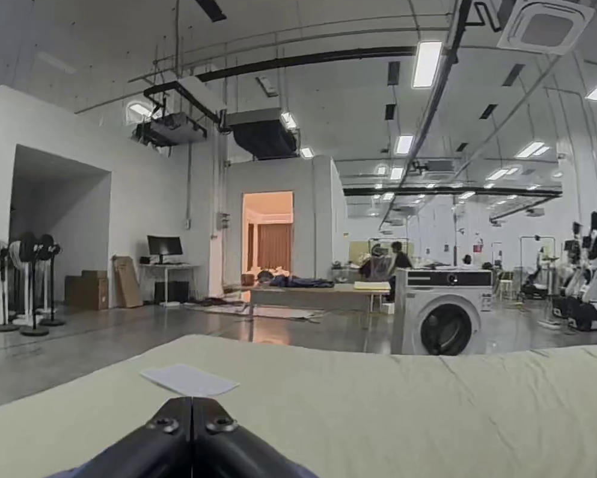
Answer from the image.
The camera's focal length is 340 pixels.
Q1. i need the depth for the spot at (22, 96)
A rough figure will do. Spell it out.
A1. three hundred twenty-six centimetres

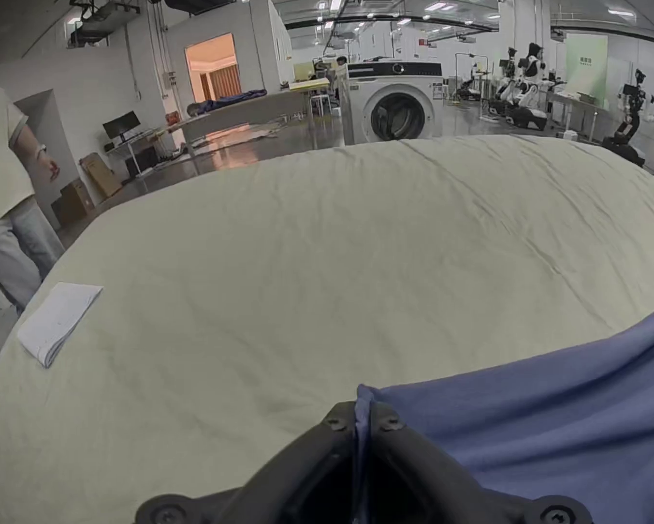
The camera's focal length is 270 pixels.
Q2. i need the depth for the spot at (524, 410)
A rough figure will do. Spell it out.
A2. fourteen centimetres

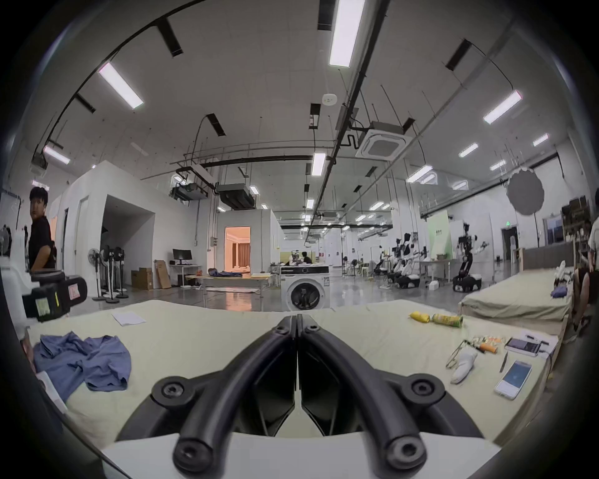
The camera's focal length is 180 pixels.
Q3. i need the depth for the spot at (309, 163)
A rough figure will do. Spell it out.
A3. seven hundred eighty-one centimetres

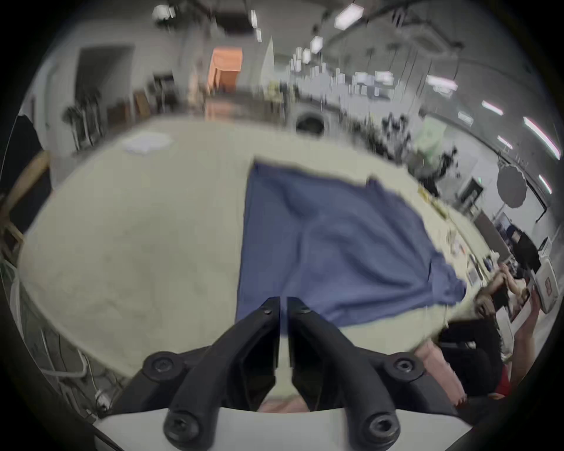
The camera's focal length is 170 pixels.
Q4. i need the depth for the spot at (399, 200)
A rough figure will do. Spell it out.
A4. fifty-eight centimetres

